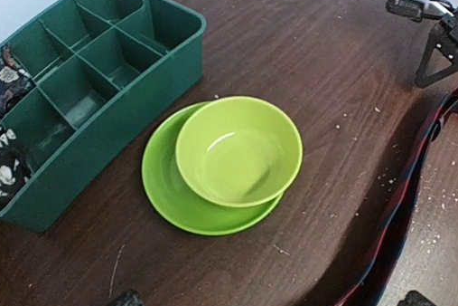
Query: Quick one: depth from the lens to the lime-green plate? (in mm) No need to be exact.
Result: 283 mm
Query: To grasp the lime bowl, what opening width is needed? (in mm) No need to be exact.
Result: 114 mm
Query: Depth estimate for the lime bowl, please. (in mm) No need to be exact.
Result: 313 mm
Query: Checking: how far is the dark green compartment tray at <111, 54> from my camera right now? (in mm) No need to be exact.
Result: 341 mm
